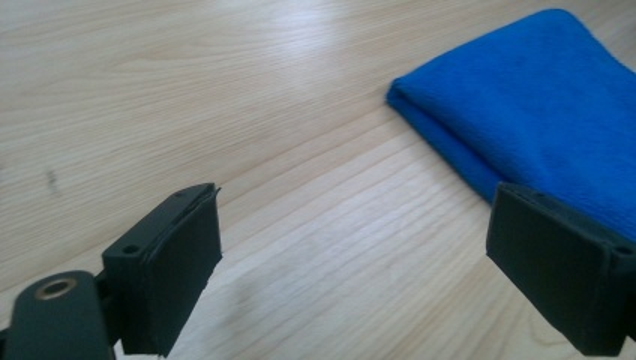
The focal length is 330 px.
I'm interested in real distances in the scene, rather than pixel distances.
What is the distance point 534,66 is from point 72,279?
0.801 feet

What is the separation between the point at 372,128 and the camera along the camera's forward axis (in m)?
0.18

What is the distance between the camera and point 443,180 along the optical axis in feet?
0.56

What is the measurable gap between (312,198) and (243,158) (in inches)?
1.62

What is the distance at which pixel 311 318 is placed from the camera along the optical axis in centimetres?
12.9

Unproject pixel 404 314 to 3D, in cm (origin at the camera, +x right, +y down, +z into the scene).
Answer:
(3.5, 5.5, 13.3)

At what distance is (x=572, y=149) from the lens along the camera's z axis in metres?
0.17

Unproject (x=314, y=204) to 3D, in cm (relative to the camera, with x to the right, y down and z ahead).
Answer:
(-0.2, 1.2, 15.5)

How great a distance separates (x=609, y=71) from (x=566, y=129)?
0.07 meters

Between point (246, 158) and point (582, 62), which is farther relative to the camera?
point (582, 62)

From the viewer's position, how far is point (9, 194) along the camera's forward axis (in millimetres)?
143

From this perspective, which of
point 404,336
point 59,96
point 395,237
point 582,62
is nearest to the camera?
point 404,336

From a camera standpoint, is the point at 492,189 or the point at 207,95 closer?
the point at 492,189

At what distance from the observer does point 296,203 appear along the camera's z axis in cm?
15.5

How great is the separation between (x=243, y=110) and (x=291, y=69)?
4.4cm

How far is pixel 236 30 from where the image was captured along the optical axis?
0.22m

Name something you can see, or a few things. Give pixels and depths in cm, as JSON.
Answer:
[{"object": "blue cloth", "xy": [540, 113], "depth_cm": 18.1}]

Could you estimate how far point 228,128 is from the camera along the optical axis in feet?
0.57
